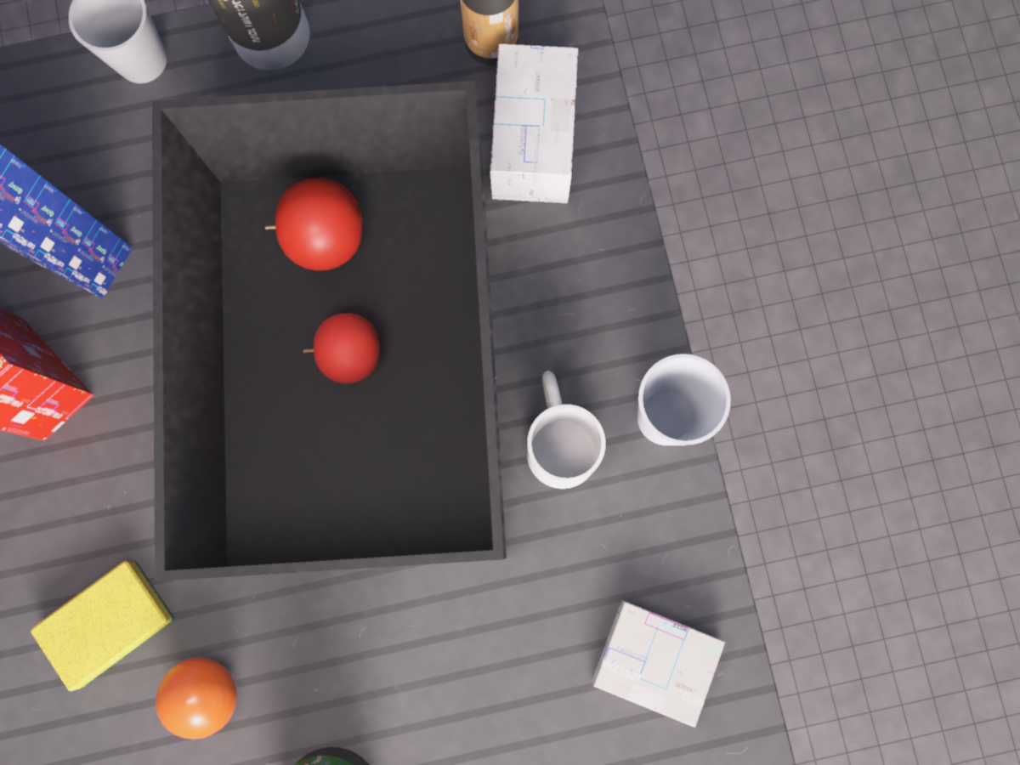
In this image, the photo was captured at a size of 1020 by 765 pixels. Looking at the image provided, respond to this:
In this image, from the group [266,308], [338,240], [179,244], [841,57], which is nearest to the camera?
[179,244]

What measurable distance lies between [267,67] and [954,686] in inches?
55.93

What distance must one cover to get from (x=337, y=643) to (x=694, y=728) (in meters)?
0.325

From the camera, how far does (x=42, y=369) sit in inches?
34.52

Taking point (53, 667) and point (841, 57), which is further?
point (841, 57)

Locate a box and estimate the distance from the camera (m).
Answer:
(534, 123), 0.926 m

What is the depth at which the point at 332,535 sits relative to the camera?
3.076 feet

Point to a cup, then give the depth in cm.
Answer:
(682, 401), 95.3 cm

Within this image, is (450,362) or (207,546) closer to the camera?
(207,546)

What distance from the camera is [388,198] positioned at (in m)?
0.989

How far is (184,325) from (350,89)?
0.775 ft

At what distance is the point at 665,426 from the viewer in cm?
95.0

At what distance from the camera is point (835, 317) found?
1782mm

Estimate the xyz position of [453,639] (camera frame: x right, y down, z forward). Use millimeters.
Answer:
(-51, 230, 925)

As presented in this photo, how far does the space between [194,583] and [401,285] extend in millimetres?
332

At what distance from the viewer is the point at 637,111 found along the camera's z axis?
6.059 feet

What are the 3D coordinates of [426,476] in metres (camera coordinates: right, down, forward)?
(-0.077, 0.086, 0.945)

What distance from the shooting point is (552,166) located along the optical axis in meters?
0.919

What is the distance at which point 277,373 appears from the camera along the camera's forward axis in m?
0.962
